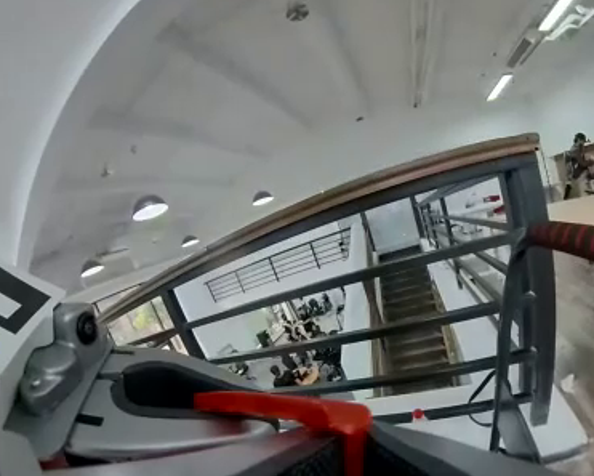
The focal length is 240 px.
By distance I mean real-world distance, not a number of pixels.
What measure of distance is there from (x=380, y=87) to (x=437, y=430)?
19.748 feet

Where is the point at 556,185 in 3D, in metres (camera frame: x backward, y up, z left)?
(-3.611, 1.649, -5.507)

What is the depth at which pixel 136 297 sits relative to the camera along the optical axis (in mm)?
1055

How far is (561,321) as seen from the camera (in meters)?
0.949

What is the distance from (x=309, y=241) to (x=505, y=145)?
729.0 cm

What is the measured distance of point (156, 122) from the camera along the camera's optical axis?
3.806 m

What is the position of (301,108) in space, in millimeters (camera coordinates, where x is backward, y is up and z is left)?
(-5211, 2786, -23)

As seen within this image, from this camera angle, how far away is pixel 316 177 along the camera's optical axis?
703.3 centimetres

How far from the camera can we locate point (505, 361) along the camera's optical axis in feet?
1.048

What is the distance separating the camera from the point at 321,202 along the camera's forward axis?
0.639 metres

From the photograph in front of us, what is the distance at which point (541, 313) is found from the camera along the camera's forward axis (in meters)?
0.410

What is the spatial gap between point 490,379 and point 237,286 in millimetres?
8248

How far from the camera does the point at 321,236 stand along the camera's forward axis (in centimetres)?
766.0

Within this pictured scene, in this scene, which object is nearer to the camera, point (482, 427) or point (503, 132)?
point (482, 427)

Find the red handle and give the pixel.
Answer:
(276, 409)

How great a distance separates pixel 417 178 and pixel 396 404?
1.000m

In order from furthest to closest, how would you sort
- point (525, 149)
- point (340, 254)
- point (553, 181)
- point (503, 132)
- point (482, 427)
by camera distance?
point (340, 254) > point (503, 132) > point (553, 181) > point (482, 427) > point (525, 149)

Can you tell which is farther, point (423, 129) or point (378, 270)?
point (423, 129)
